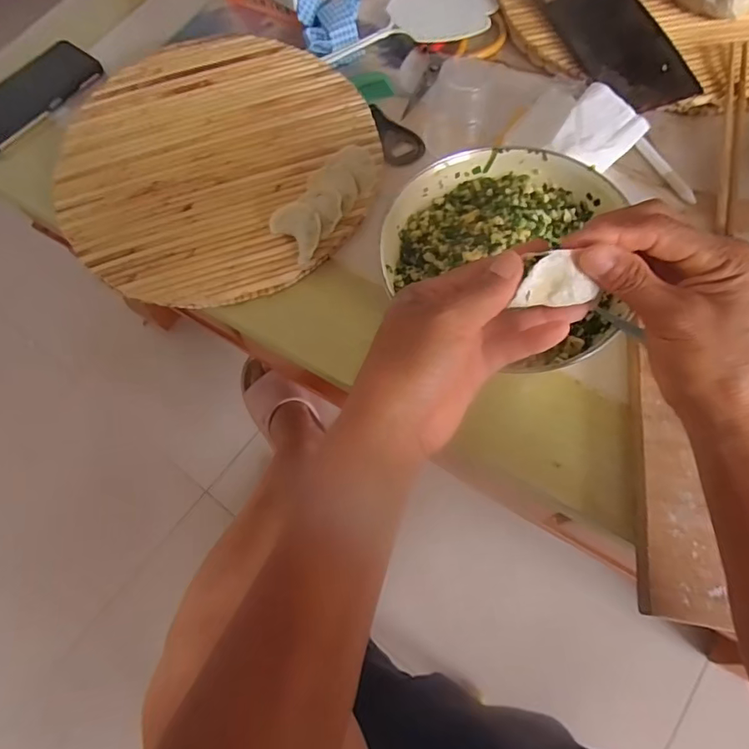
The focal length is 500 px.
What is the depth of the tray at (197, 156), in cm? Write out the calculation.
Endpoints: (55, 168), (383, 166)
Actual size ≈ 34.3 cm
Size in pixels = √((383 − 55)² + (168 − 166)²) = 328 px
Distance from the camera = focal length × actual size / size in pixels = 500 × 34.3 / 328 = 52.3 cm
